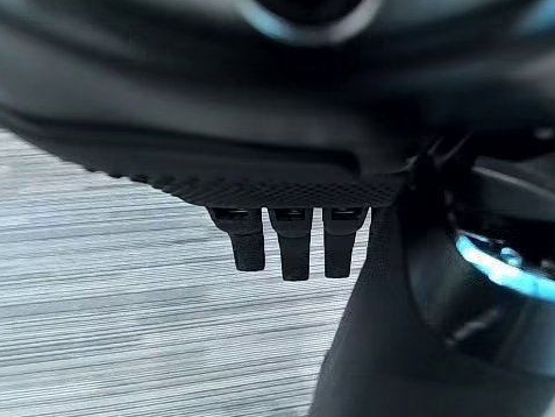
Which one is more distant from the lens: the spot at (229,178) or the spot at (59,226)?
the spot at (59,226)
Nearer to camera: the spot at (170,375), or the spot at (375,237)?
the spot at (375,237)
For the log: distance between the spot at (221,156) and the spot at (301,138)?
~1.6 cm
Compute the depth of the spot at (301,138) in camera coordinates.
~6.2 cm
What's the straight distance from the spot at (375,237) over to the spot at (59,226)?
~78.8 cm
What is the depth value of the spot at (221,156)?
~6.8 cm
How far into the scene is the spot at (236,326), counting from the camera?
~61.9 cm
